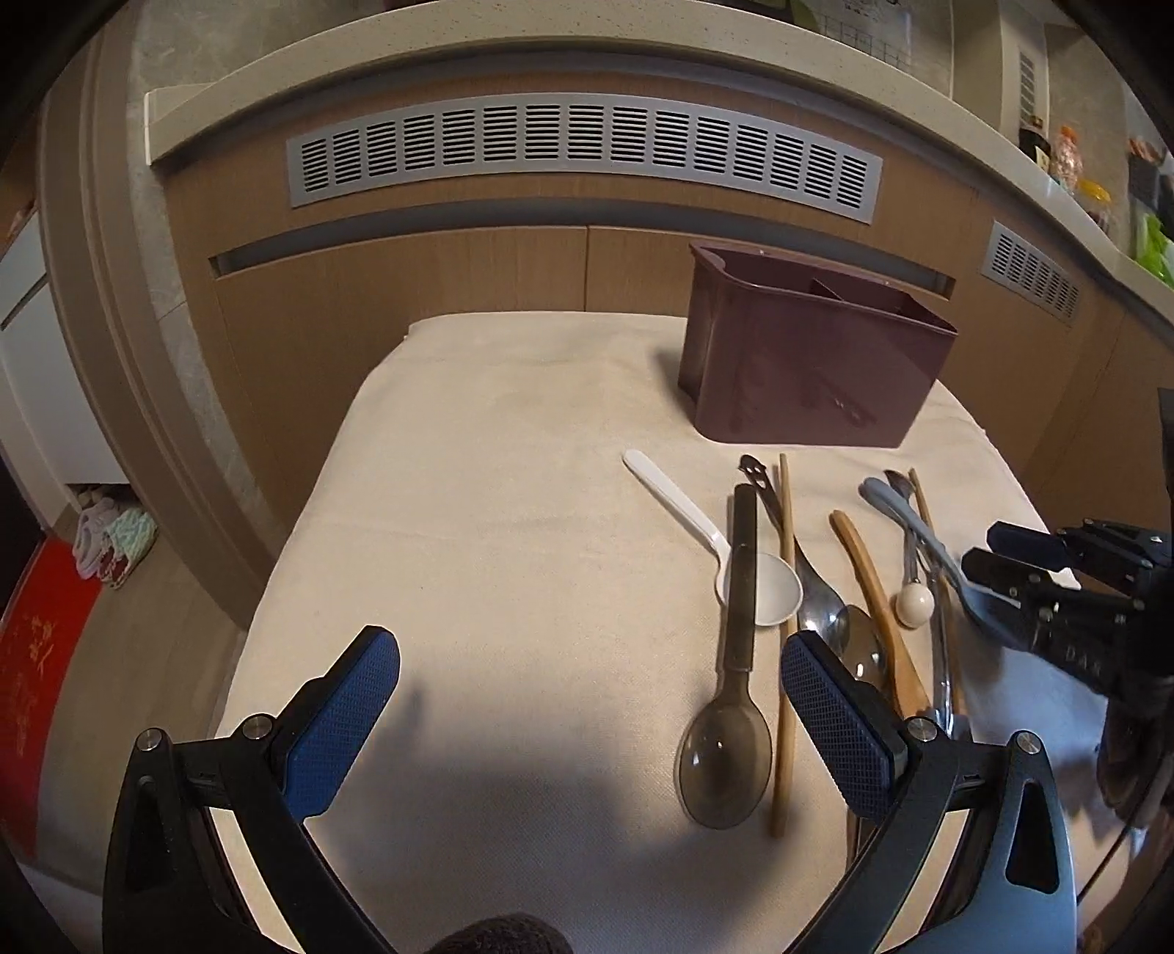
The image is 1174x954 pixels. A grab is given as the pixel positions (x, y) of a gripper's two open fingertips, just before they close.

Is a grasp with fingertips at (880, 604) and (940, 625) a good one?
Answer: Yes

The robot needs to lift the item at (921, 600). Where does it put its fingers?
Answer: [[891, 577], [934, 641]]

